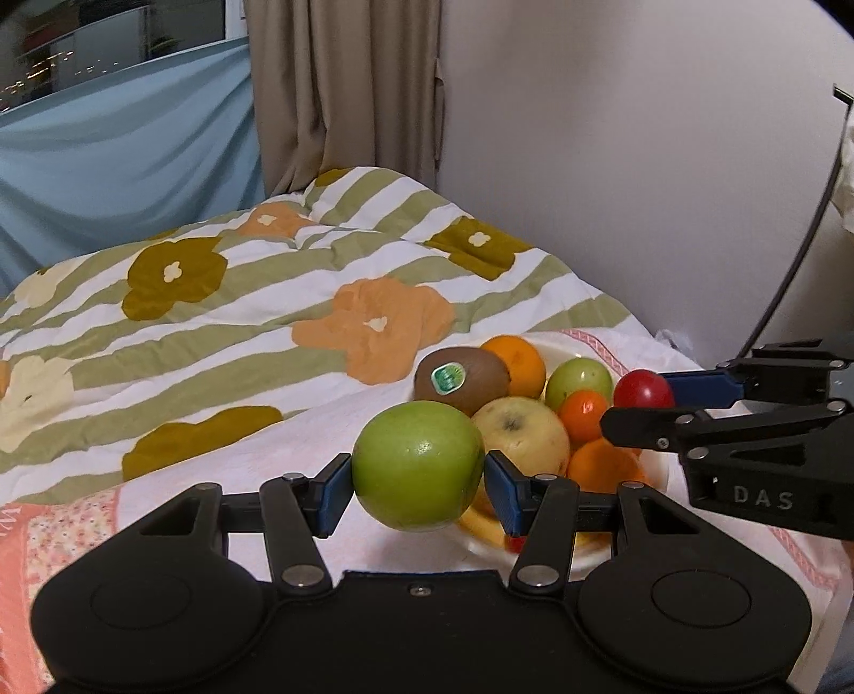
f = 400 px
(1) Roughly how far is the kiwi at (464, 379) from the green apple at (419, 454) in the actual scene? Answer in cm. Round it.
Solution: 13 centimetres
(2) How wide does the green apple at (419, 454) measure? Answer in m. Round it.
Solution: 0.05 metres
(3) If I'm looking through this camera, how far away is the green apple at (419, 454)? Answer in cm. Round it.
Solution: 13 centimetres
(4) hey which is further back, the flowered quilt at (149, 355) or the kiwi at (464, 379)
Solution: the flowered quilt
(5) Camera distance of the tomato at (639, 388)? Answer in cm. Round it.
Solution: 16 centimetres
